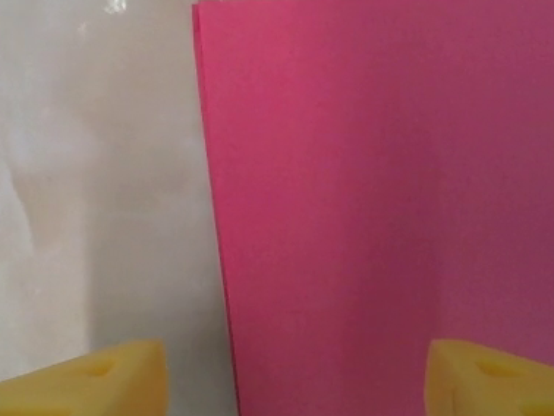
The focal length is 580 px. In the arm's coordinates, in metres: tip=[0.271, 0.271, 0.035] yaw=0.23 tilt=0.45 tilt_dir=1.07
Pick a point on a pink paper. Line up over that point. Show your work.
Pink paper: pixel (521, 167)
Going straight down, the gripper lands at: (258, 310)
Offset right in the picture: about 0.062 m
Offset up in the picture: about 0.028 m
Picture right, in the arm's axes = (cos(yaw), sin(yaw)) = (cos(0.23), sin(0.23)) = (0.974, 0.228)
Picture up, in the arm's axes = (-sin(yaw), cos(yaw)) = (-0.228, 0.974)
Move = offset right * picture right + offset up * picture up = 0.062 * (0.974, 0.228) + 0.028 * (-0.228, 0.974) = (0.054, 0.041) m
New position = tip + move = (0.271, 0.271) + (0.054, 0.041) = (0.325, 0.312) m
Length of the move = sqrt(0.054^2 + 0.041^2) = 0.068 m
Lined up before moving (within 0.02 m)? 0.068 >= 0.02, so no
